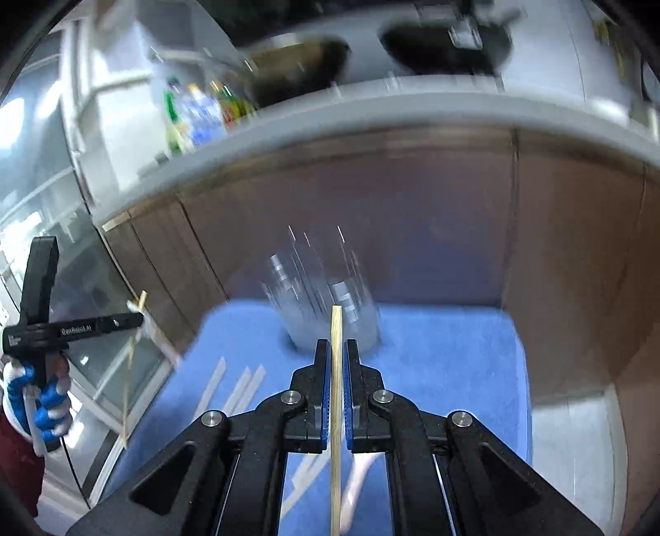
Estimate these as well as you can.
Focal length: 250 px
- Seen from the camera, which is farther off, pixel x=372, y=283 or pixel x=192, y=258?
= pixel x=192, y=258
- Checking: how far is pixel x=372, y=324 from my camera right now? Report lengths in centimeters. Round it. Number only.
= 34
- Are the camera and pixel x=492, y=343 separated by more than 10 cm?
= yes
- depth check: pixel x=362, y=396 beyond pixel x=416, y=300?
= no
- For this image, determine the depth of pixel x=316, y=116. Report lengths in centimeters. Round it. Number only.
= 27
